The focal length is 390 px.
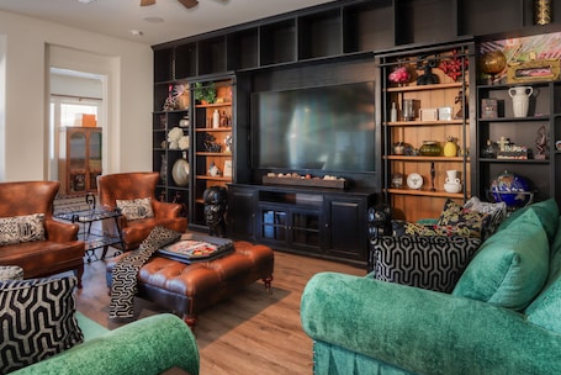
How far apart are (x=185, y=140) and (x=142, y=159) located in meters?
0.82

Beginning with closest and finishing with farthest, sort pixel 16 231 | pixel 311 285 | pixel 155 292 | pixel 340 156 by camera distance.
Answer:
1. pixel 311 285
2. pixel 155 292
3. pixel 16 231
4. pixel 340 156

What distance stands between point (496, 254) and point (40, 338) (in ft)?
5.03

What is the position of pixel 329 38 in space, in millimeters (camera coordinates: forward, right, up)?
(4613, 598, 1808)

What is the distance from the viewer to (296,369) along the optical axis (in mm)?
2252

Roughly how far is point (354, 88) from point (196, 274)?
2817 millimetres

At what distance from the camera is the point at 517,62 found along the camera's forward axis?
3.55 m

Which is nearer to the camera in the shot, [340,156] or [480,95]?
[480,95]

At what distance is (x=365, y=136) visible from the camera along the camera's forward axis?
14.2ft

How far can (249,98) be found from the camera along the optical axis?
5.28 metres

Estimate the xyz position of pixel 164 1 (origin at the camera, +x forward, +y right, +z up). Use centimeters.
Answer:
(413, -127, 204)

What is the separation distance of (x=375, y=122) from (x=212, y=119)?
253cm

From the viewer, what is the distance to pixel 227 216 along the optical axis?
5.14 m

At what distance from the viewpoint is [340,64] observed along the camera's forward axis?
458cm

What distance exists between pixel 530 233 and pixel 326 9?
11.2 feet

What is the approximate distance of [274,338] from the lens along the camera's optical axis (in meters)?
2.58

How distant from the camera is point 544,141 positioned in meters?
3.41

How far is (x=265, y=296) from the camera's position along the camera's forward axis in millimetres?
3237

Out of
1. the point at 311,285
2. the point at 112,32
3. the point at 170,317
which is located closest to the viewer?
the point at 170,317

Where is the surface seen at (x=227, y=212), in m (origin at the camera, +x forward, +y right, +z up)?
(5.14, -0.70, -0.32)

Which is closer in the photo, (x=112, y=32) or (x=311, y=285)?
(x=311, y=285)

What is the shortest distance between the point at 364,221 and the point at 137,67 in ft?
13.9
